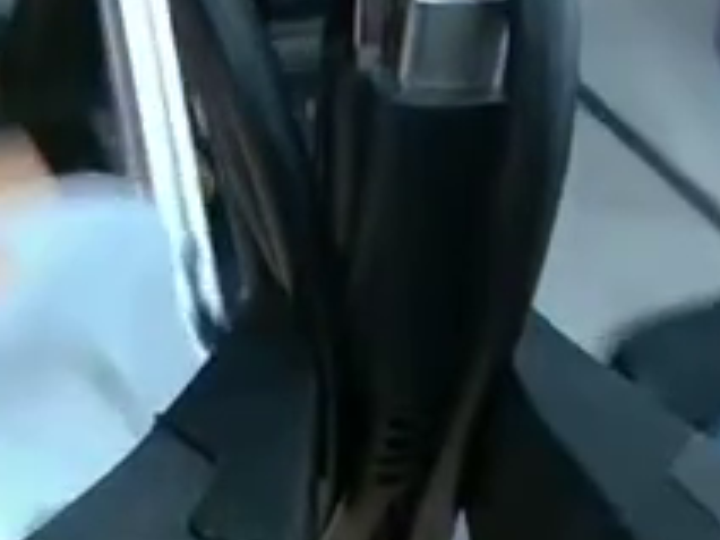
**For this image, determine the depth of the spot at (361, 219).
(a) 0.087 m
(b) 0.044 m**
a

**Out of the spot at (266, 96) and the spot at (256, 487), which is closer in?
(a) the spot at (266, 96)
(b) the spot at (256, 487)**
b

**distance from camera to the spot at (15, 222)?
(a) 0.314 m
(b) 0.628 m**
a

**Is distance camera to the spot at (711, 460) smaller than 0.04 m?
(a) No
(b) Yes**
a

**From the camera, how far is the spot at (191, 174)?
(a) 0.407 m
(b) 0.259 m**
a

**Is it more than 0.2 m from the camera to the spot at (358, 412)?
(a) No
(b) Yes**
a

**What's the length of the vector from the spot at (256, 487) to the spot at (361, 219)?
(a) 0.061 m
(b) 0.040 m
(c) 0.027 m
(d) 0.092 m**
c

